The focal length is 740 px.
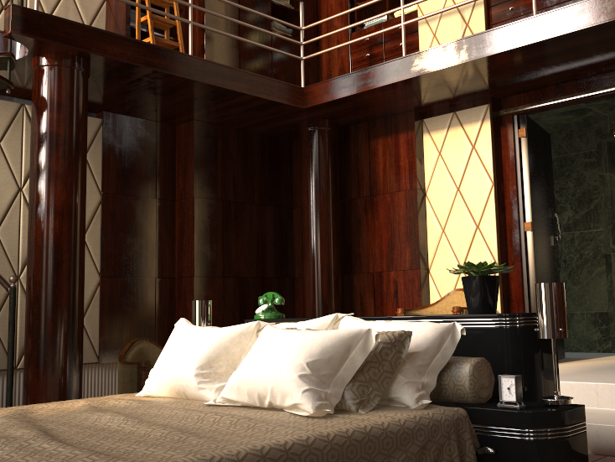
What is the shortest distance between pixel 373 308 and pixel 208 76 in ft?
7.16

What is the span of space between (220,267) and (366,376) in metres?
3.63

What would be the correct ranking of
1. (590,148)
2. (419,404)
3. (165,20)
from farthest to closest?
(590,148), (165,20), (419,404)

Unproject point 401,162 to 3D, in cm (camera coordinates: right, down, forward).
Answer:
(73, -53, 570)

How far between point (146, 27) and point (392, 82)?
2174mm

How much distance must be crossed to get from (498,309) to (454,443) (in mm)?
2997

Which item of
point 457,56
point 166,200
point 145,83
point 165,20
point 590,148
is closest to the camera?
point 457,56

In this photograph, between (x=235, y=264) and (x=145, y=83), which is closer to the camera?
(x=145, y=83)

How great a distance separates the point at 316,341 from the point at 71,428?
747 millimetres

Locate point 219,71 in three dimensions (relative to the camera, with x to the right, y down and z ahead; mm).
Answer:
(-593, -1072, 5017)

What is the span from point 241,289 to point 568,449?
398 centimetres

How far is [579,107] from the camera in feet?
19.7

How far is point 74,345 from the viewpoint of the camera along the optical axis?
424 centimetres

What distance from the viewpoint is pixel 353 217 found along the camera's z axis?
601 centimetres

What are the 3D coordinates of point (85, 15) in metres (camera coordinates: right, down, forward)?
(-1.63, -1.58, 5.52)

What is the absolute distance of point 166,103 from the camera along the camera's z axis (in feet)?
17.7

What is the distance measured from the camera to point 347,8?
640cm

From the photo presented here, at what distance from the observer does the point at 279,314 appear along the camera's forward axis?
3612 mm

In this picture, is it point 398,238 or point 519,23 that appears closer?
point 519,23

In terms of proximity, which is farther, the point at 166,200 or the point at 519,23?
the point at 166,200

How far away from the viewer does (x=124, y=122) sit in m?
5.68

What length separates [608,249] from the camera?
20.5ft

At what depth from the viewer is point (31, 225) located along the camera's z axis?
427 cm
